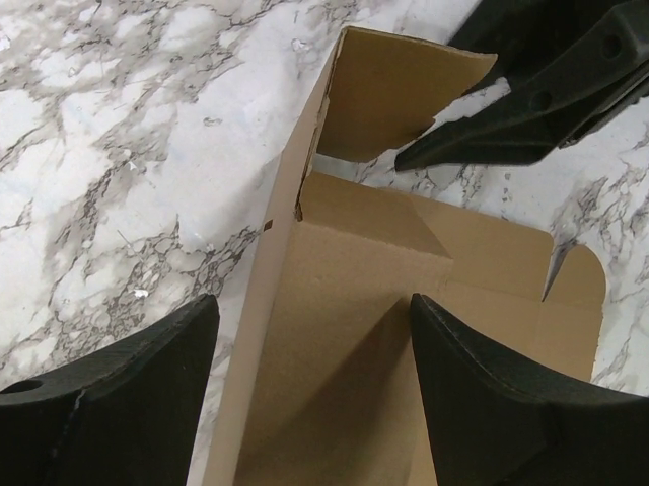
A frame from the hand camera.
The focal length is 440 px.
### what's the gap in depth from the surface at [308, 208] to the surface at [23, 49]
by 127 millimetres

### I'd like the distance from the camera to the surface at [152, 84].
It's roughly 301 millimetres from the lens.

### Could you tell me how far apart the surface at [181, 354] and the surface at [225, 325] really are?
I'd say 205 millimetres.

### If I'm looking through this camera, how far away is the surface at [181, 354]?
112 millimetres or so.

### Please report the distance between the lens and the surface at [110, 89].
296 millimetres.

